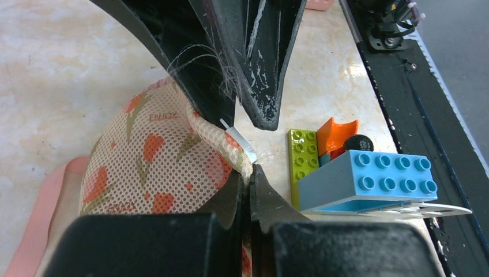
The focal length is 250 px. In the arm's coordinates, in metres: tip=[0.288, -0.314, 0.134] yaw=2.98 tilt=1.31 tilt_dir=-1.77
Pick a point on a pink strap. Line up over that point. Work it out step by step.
Pink strap: pixel (29, 253)
Where the gripper would land: (248, 170)
Error right in the image ≈ -0.168 m
Error up in the image ≈ -0.047 m
Image right, in the arm's axes = (cos(yaw), sin(yaw)) = (cos(2.98), sin(2.98)) = (-0.987, 0.161)
Image up, in the arm's axes = (-sin(yaw), cos(yaw)) = (-0.161, -0.987)
Move = error right · image right + error up · image up = -0.168 · (-0.987, 0.161) + (-0.047) · (-0.161, -0.987) = (0.173, 0.019) m
Goal = tip + move = (0.288, -0.314) + (0.173, 0.019) = (0.461, -0.295) m
Length of the move = √(0.173² + 0.019²) = 0.174 m
Lined up before moving (within 0.02 m)? 0.174 ≥ 0.02, so no
